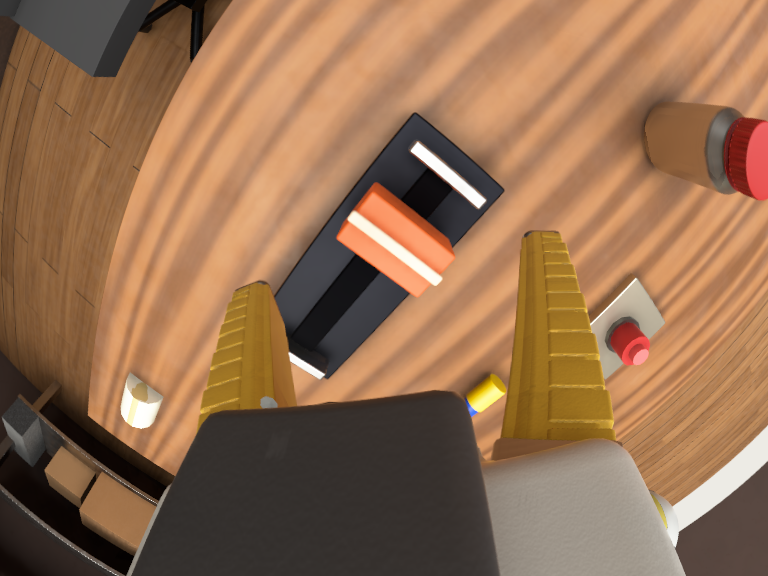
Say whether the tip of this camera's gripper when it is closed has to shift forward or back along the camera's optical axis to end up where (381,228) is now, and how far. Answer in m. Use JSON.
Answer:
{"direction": "forward", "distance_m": 0.052}

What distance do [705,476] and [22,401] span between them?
5.028 meters

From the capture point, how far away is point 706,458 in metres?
1.744

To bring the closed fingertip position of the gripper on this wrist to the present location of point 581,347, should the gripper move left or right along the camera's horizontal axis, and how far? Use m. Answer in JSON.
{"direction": "right", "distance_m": 0.043}

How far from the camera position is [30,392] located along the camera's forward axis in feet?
5.199

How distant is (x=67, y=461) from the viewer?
1.236 meters

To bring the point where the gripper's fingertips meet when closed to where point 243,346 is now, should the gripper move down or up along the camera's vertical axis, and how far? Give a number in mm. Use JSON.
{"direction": "down", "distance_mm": 23}

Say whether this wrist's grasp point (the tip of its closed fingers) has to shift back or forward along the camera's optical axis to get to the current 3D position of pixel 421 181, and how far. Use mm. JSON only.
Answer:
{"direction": "forward", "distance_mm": 73}

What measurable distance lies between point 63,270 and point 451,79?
182.9 cm

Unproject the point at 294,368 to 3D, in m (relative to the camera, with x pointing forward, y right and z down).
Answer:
(0.367, -0.097, 0.087)

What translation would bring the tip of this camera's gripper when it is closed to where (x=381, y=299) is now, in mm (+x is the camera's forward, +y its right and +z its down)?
(126, -8, 13)

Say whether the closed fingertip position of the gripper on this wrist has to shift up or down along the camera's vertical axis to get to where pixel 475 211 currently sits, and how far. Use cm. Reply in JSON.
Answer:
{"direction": "up", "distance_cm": 5.5}

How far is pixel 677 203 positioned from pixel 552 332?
12.68 inches

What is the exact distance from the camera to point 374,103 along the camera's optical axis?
24.7cm

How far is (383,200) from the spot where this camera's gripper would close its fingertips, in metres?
0.067

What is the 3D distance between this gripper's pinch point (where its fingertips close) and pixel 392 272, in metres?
0.066

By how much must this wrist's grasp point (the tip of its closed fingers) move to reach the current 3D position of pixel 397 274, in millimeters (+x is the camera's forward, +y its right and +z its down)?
(66, 3, -5)

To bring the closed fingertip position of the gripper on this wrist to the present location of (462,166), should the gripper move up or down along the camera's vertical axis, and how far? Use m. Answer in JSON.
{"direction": "up", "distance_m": 0.085}

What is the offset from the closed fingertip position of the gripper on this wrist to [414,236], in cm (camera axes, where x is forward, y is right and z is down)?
(5.3, 1.3, -2.9)

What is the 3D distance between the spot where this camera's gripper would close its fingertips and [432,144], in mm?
123
